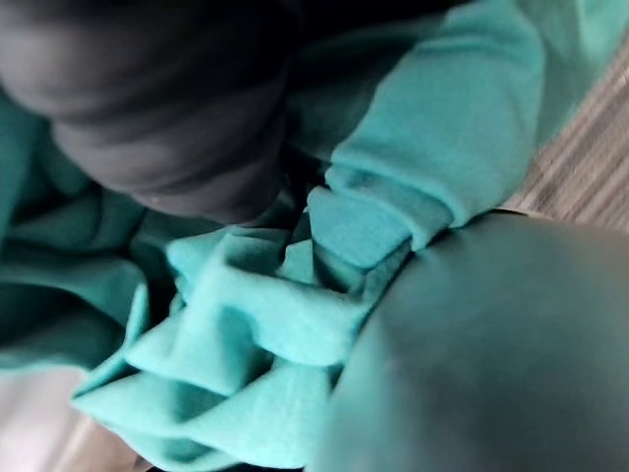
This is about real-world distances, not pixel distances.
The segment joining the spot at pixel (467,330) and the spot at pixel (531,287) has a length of 1.6 cm.
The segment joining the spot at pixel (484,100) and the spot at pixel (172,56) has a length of 6.5 cm.
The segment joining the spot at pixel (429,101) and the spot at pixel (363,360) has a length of 6.1 cm.
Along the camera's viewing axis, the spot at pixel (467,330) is 5.9 cm out.
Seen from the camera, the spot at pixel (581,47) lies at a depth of 7.5 cm.
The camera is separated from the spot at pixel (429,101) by 6.8 cm.
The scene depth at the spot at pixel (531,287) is 6.1 cm.
